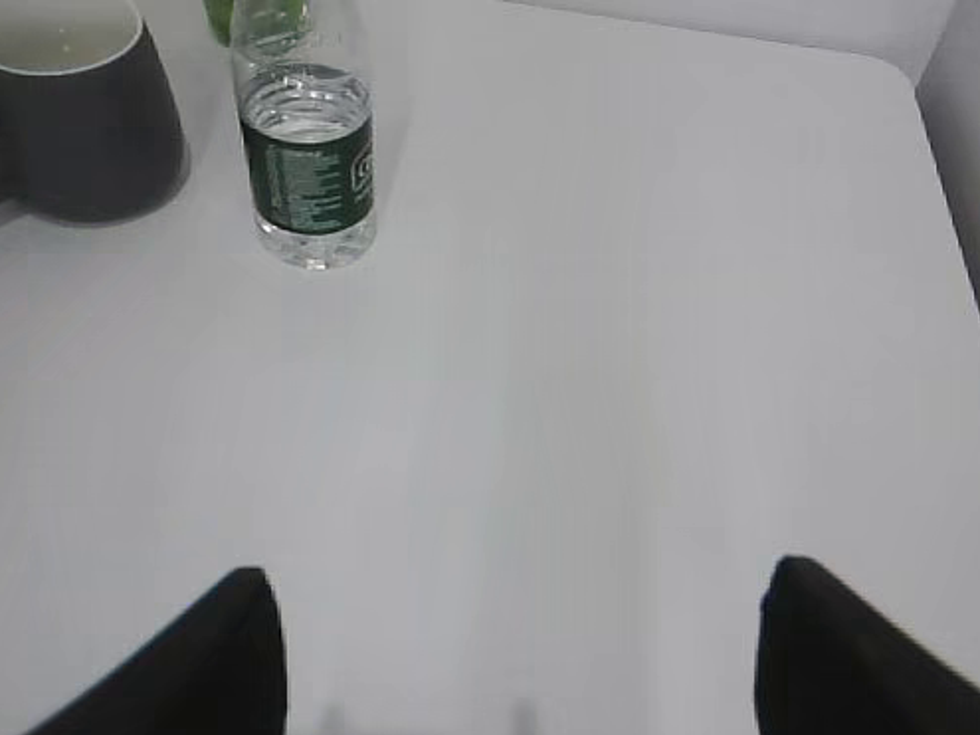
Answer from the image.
<question>Tell the distance of the fingers tips to the black cup. Report lengths in centimetres.</question>
<answer>Around 39.2 centimeters to the black cup.</answer>
<question>Tell the distance of the fingers tips to the small white bottle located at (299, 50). Report lengths in centimetres.</question>
<answer>Around 34.4 centimeters to the small white bottle.</answer>
